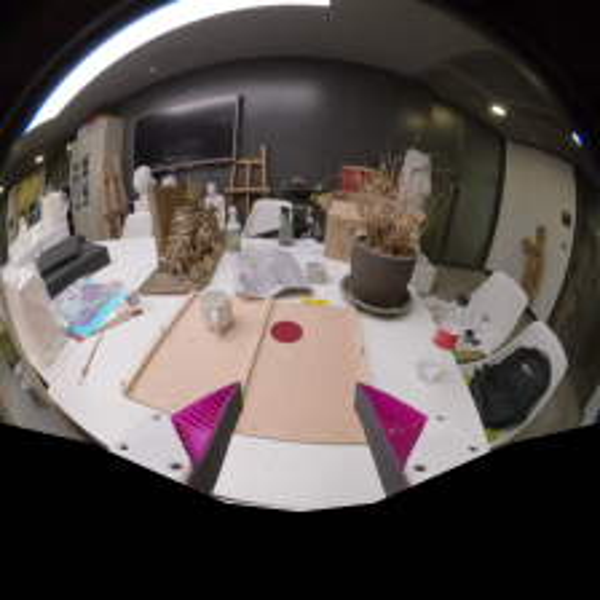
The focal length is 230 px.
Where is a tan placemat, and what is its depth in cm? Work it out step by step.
Position in the image: (304, 376)
Opposite edges: (255, 367), (359, 380)
Size in pixels = sqrt((359 - 255)^2 + (380 - 367)^2) = 105 px
Actual size: about 24.3 cm
Depth = focal length * actual size / size in pixels = 230 * 24.3 / 105 = 53.2 cm
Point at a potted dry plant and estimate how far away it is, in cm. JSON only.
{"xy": [384, 263], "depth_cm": 64.6}
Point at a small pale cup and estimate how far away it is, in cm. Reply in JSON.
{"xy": [218, 312], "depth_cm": 57.3}
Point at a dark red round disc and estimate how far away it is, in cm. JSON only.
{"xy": [287, 330], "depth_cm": 64.0}
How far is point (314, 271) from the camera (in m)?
0.857
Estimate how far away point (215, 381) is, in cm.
47.5
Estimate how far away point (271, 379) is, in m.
0.499
